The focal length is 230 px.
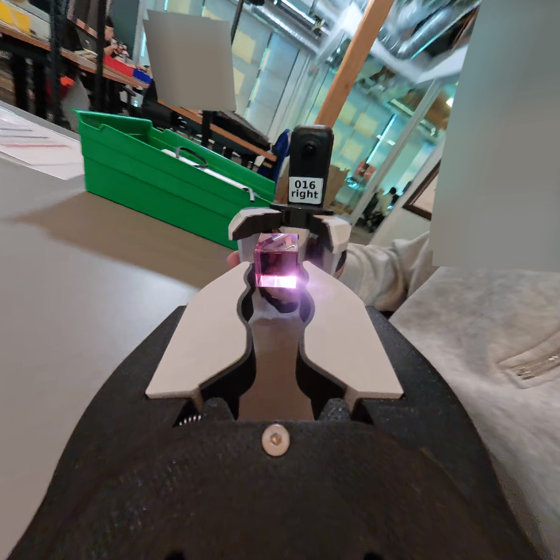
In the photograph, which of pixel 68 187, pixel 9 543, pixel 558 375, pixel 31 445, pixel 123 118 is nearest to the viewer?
pixel 9 543

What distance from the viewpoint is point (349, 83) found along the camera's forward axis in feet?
7.621

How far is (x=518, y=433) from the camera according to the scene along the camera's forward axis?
0.143 meters

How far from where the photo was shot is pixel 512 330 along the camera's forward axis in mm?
186

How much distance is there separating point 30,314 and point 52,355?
0.043 meters

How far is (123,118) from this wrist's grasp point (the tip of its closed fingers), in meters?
0.433

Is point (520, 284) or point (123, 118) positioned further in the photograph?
point (123, 118)

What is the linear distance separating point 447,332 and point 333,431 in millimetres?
240

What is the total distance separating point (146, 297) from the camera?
0.778 ft

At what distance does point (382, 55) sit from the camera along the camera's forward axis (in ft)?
10.569

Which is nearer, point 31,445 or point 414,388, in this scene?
point 414,388

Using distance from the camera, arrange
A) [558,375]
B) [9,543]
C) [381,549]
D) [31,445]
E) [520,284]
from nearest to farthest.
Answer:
[381,549]
[9,543]
[31,445]
[558,375]
[520,284]

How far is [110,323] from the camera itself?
0.198 meters

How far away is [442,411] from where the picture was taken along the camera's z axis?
0.193 ft

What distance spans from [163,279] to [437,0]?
3650mm

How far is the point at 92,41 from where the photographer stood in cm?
266.8

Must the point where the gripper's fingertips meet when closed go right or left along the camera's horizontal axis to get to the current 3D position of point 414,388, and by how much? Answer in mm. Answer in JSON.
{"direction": "right", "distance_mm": 38}

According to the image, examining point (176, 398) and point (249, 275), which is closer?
point (176, 398)

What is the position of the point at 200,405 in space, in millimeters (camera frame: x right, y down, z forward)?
(-21, 34, 64)

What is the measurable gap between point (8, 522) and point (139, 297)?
159mm

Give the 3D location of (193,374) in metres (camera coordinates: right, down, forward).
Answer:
(-0.025, 0.027, 0.068)

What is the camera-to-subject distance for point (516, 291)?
0.196 m

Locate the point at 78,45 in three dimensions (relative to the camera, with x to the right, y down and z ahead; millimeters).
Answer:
(-2205, -2566, 2572)

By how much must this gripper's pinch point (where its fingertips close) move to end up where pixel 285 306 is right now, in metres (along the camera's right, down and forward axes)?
(0.008, 0.040, 0.122)

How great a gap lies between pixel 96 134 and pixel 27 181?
0.109 m

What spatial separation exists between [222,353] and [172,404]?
1.9cm

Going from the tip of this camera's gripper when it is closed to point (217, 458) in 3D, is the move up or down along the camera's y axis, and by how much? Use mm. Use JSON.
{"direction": "down", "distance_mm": 45}
